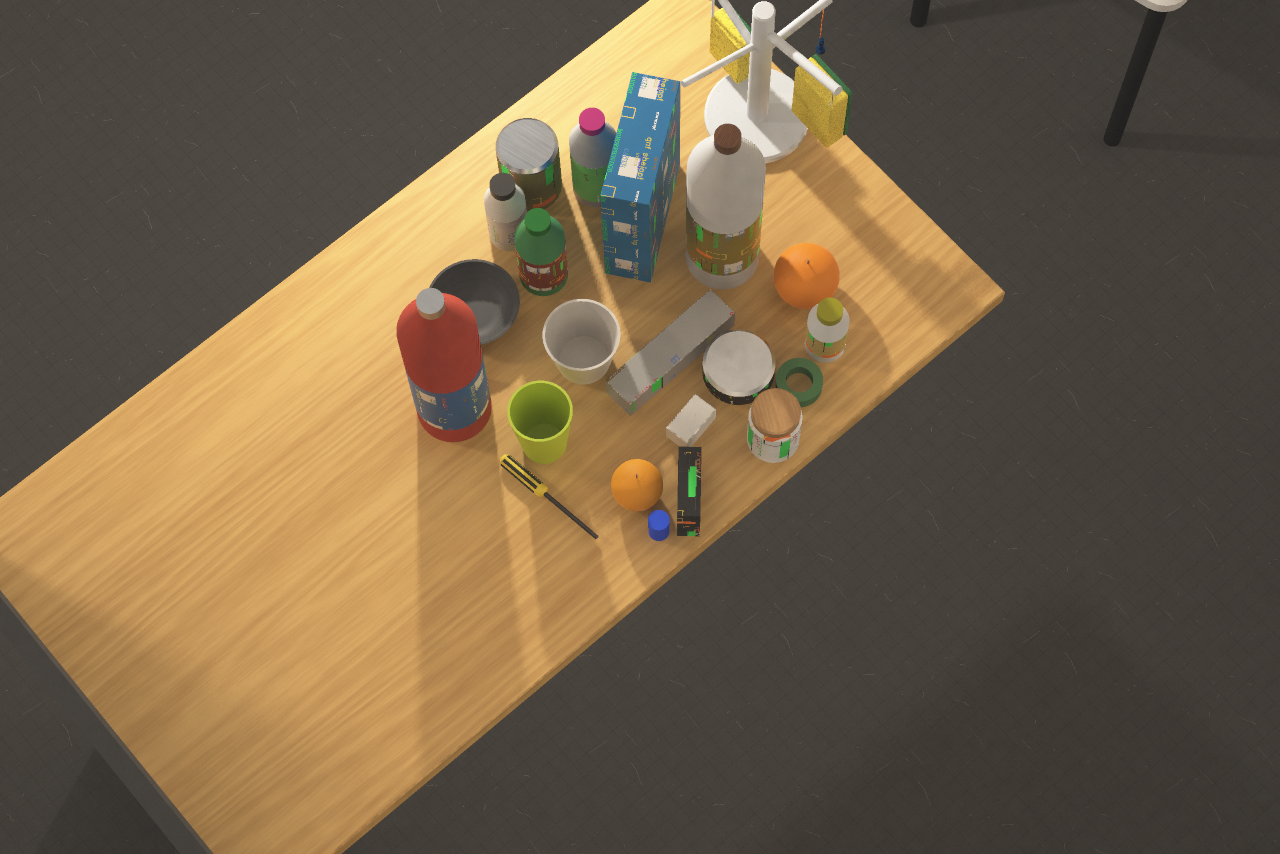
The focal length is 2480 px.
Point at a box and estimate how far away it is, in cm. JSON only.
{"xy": [689, 491], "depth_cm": 279.5}
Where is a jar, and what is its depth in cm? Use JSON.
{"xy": [774, 425], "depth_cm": 279.7}
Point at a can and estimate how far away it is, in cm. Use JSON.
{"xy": [738, 366], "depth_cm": 288.7}
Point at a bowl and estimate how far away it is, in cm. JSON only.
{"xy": [482, 294], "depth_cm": 295.7}
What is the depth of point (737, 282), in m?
2.95
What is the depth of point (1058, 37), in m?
4.13
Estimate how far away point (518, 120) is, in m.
2.92
